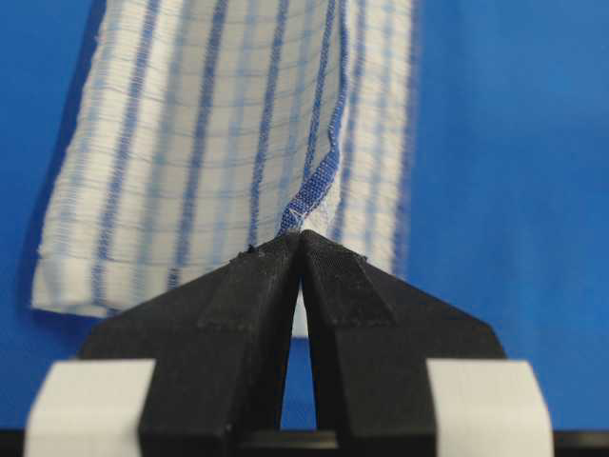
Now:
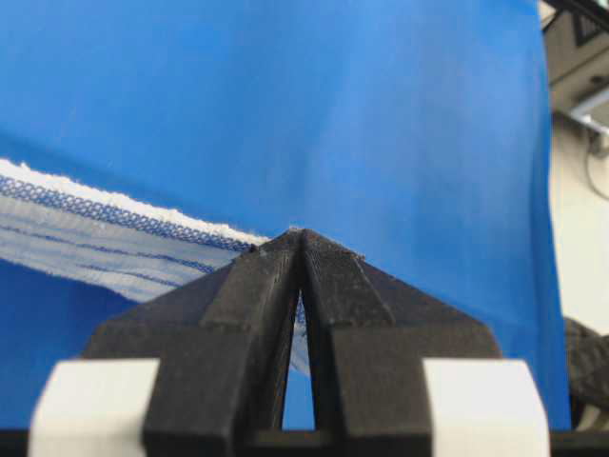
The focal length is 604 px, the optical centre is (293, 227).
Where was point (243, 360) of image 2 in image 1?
on the gripper
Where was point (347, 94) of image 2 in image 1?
out of view
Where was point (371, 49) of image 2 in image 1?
out of view
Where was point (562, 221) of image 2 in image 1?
out of view
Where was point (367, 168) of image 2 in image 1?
out of view
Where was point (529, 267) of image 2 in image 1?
out of view
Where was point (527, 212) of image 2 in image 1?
out of view
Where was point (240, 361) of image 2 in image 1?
on the gripper
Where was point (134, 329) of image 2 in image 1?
on the gripper
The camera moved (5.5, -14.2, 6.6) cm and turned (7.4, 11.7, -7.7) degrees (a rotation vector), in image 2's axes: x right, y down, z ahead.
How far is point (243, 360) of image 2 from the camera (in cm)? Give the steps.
Same point in image 1: it moves with the camera, so can't triangulate
Depth by eye ≈ 7.9 cm
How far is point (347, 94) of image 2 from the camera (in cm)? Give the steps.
Same point in image 1: out of view, so can't triangulate
Depth by eye ≈ 36.3 cm
